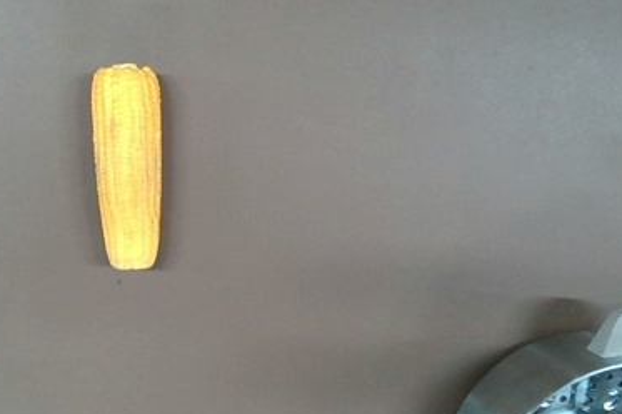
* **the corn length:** 15.2 centimeters
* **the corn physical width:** 4.8 centimeters
